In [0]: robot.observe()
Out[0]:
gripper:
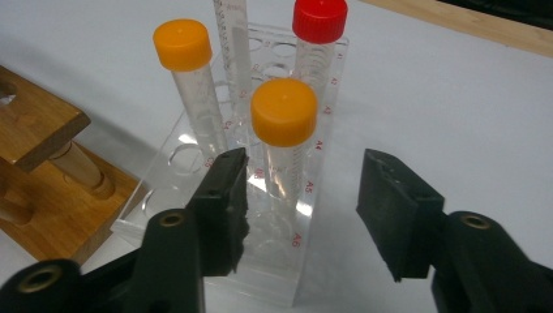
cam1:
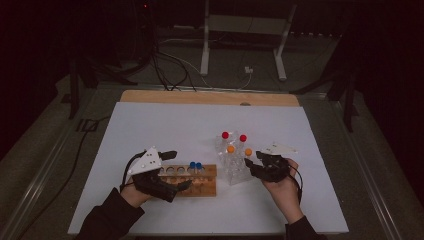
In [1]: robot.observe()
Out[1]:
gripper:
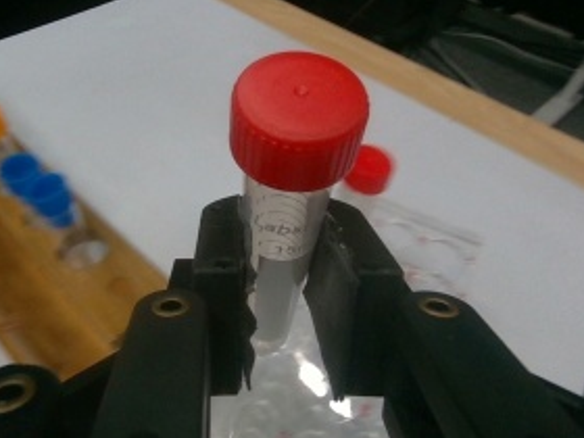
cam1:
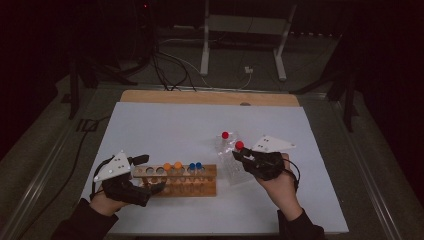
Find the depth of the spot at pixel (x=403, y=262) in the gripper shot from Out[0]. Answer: As far as I can tell, the spot at pixel (x=403, y=262) in the gripper shot from Out[0] is 7.3 cm from the camera.
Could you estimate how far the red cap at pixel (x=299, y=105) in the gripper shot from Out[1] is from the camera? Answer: Along the camera's viewing axis, the red cap at pixel (x=299, y=105) in the gripper shot from Out[1] is 5.4 cm out.
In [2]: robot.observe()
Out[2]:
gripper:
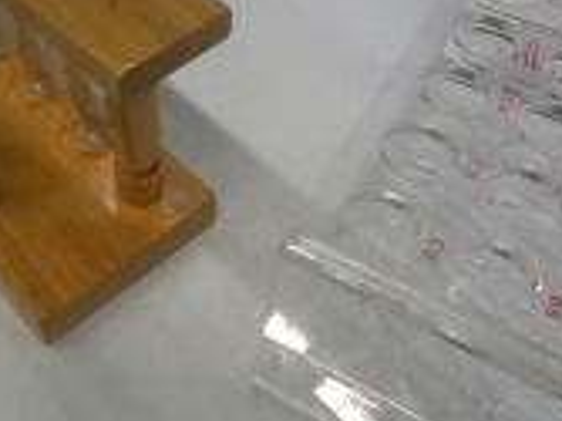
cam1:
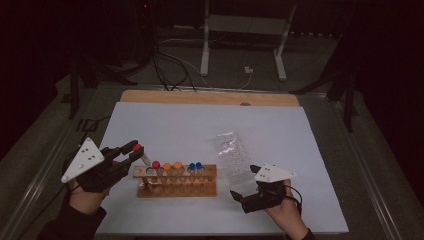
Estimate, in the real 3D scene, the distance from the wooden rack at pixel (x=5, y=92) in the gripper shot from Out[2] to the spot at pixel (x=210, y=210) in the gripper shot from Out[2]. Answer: Between the wooden rack at pixel (x=5, y=92) in the gripper shot from Out[2] and the spot at pixel (x=210, y=210) in the gripper shot from Out[2], the distance is 8.4 cm.
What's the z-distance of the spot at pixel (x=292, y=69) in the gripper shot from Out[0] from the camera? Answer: The z-distance from the camera to the spot at pixel (x=292, y=69) in the gripper shot from Out[0] is 17.4 cm.
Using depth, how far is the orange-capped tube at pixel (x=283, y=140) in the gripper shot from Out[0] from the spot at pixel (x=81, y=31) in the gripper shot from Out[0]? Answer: The 3D distance between the orange-capped tube at pixel (x=283, y=140) in the gripper shot from Out[0] and the spot at pixel (x=81, y=31) in the gripper shot from Out[0] comes to 34.5 cm.
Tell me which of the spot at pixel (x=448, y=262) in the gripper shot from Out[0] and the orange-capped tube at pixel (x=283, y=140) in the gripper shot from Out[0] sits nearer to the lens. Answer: Of the orange-capped tube at pixel (x=283, y=140) in the gripper shot from Out[0] and the spot at pixel (x=448, y=262) in the gripper shot from Out[0], the one nearer the lens is the spot at pixel (x=448, y=262) in the gripper shot from Out[0].
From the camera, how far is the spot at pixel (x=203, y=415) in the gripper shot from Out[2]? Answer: In camera coordinates, the spot at pixel (x=203, y=415) in the gripper shot from Out[2] has a depth of 19.9 cm.
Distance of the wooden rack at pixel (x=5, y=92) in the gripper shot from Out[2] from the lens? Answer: The range from the camera to the wooden rack at pixel (x=5, y=92) in the gripper shot from Out[2] is 24.0 cm.
